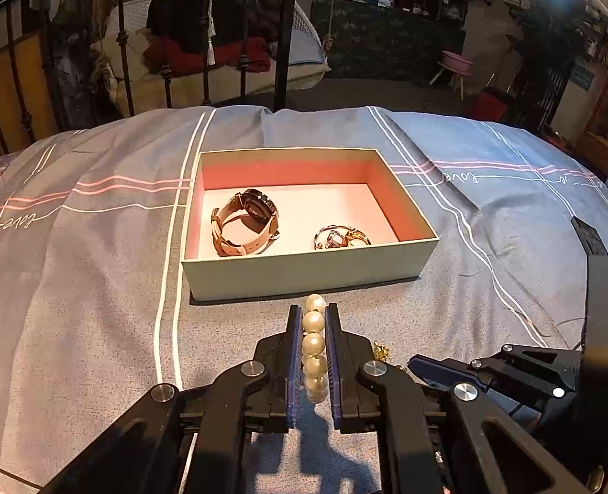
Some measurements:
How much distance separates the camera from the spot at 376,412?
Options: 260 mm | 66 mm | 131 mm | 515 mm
66 mm
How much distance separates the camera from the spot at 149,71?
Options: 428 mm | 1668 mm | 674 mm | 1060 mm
1060 mm
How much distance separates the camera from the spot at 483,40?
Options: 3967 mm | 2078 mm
2078 mm
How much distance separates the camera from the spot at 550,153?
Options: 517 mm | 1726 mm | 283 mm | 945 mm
517 mm
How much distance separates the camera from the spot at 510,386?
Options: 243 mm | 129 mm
129 mm
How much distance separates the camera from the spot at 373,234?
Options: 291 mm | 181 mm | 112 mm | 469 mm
291 mm
